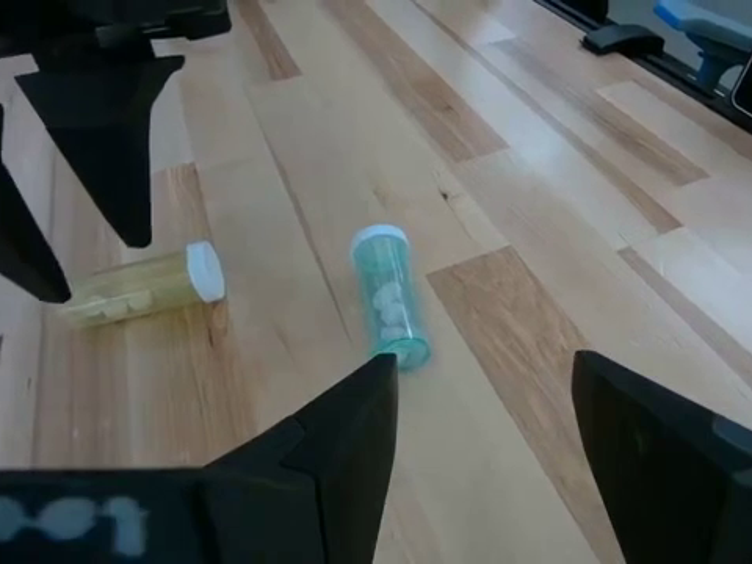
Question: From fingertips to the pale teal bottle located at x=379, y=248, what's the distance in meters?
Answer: about 0.122 metres

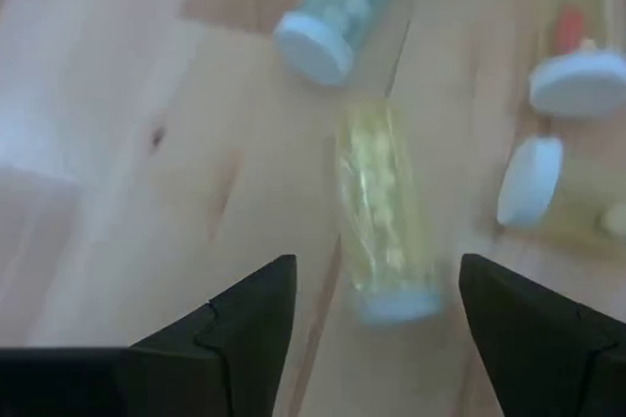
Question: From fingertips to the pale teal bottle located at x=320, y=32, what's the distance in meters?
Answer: about 0.071 metres

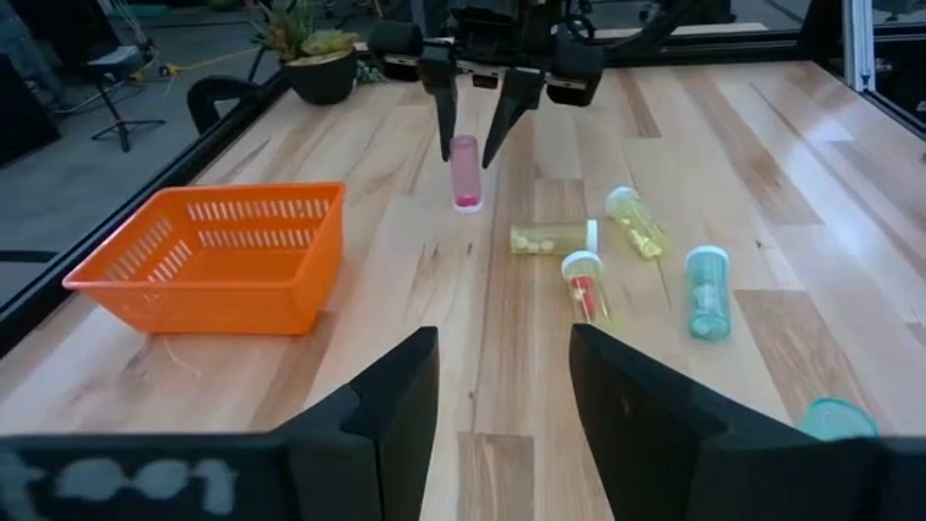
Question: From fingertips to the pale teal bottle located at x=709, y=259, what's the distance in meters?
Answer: about 0.244 metres

